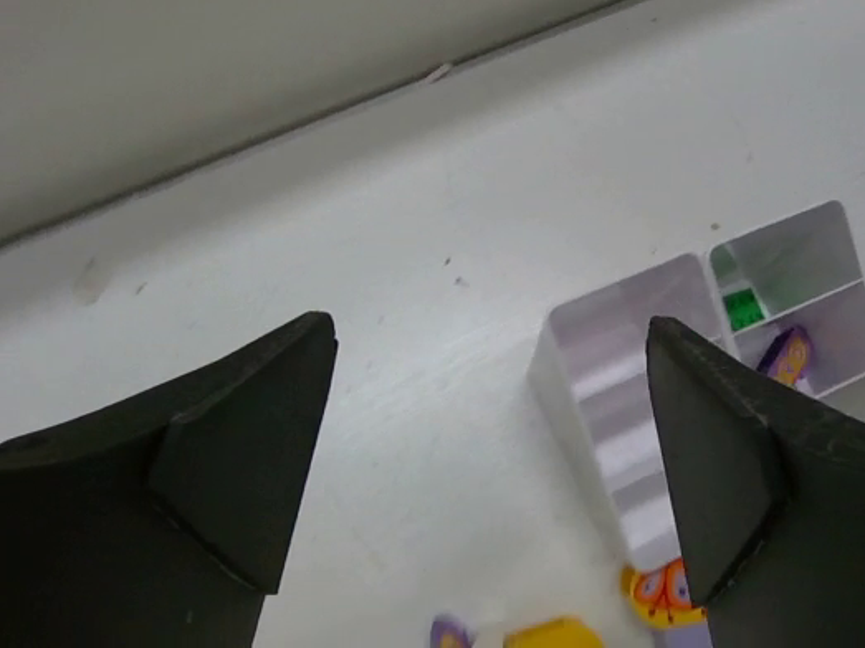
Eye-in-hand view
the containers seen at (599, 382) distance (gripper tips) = 327 mm
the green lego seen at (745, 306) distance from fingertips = 379 mm
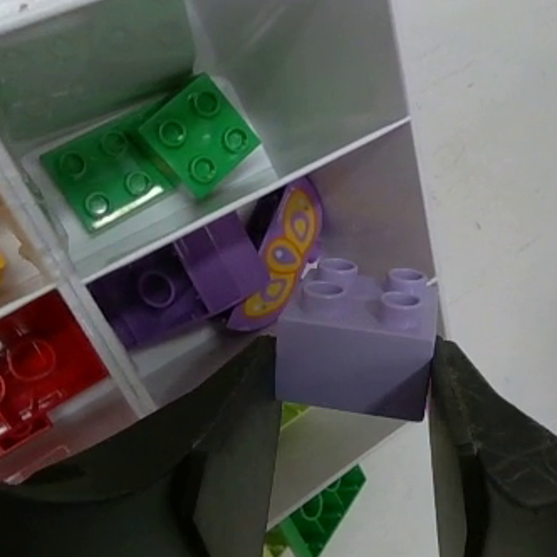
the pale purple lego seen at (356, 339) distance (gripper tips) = 19 mm
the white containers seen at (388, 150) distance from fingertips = 71 mm
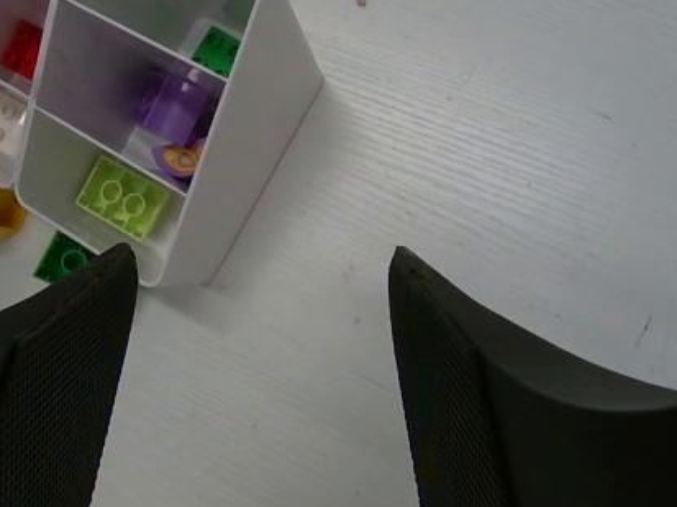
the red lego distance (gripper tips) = 310 mm
